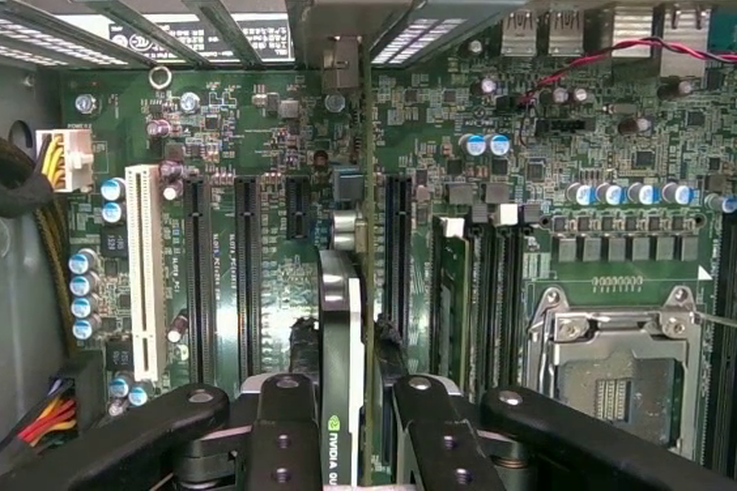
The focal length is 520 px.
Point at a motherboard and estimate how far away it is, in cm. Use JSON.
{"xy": [556, 237], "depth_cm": 21.4}
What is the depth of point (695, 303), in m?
0.219
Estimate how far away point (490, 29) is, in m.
0.198
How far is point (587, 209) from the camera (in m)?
0.214
